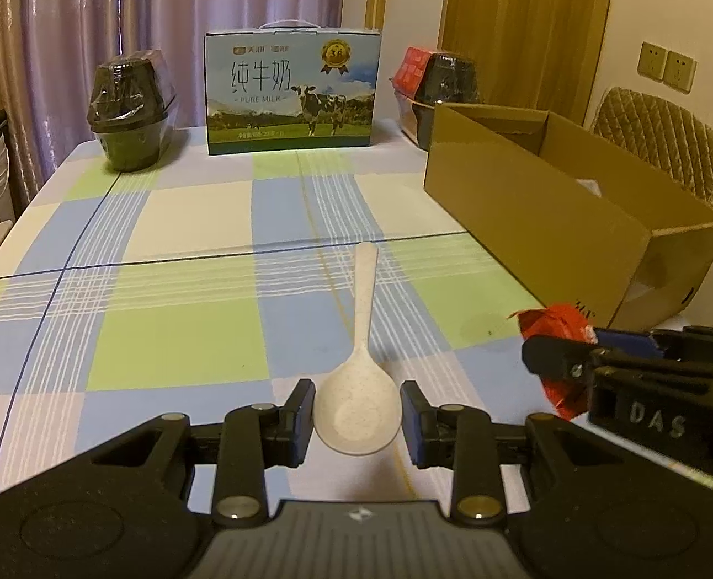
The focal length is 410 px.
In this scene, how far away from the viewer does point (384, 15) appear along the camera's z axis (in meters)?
0.960

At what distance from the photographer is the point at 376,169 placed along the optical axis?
60.1 cm

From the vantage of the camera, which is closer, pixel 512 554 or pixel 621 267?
pixel 512 554

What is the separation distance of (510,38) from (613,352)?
2.985 ft

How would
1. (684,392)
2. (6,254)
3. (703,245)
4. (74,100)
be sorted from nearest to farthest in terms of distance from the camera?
(684,392) → (703,245) → (6,254) → (74,100)

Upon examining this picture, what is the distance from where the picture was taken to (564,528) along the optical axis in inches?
1.97

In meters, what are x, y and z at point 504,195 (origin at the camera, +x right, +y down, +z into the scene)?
(0.153, -0.098, 0.401)

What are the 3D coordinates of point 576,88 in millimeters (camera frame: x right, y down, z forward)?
(591, -543, 901)

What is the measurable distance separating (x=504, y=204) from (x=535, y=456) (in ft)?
1.199

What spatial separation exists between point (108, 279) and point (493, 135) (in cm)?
42.1

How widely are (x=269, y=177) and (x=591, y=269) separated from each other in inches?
16.96

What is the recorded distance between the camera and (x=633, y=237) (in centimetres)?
26.1

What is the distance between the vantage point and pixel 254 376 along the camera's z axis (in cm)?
29.0

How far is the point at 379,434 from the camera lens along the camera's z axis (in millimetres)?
150

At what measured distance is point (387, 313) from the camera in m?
0.358

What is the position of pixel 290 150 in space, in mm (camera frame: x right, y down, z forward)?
(-108, -228, 643)

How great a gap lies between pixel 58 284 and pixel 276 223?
0.258m

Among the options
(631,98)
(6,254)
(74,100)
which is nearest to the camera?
(6,254)

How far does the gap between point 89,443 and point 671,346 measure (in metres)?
0.343

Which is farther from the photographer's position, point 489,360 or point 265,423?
point 489,360

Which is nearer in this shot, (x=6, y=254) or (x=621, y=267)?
(x=621, y=267)

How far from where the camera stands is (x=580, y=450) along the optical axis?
0.254 feet

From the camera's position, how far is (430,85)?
0.611 meters
